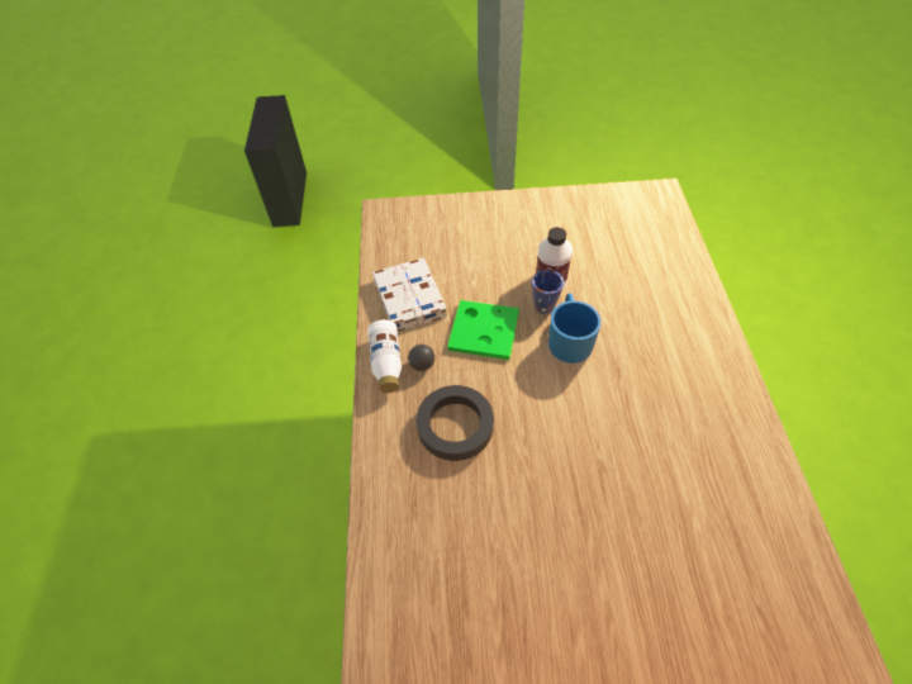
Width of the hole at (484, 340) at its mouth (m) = 0.023
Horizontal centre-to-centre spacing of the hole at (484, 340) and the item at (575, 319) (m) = 0.139
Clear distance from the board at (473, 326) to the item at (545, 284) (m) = 0.027
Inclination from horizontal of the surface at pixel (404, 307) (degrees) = 0
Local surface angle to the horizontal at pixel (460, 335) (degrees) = 0
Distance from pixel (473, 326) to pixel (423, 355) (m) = 0.113
